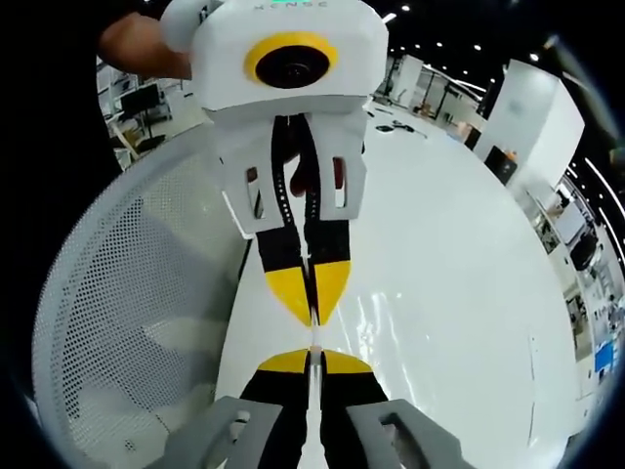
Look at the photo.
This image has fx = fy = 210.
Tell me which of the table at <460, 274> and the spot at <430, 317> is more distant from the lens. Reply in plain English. Ranking the table at <460, 274> and the spot at <430, 317> by depth, the farther comes out as the table at <460, 274>.
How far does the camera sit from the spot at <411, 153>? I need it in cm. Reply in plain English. Seen from the camera, the spot at <411, 153> lies at a depth of 60.2 centimetres.
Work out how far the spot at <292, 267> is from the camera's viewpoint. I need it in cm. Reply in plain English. The z-distance from the camera to the spot at <292, 267> is 12.1 centimetres.
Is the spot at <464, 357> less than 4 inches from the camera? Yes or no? no
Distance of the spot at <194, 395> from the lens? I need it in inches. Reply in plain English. The camera sees the spot at <194, 395> at a depth of 5.9 inches.
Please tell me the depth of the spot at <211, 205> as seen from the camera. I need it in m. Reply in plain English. Seen from the camera, the spot at <211, 205> lies at a depth of 0.236 metres.
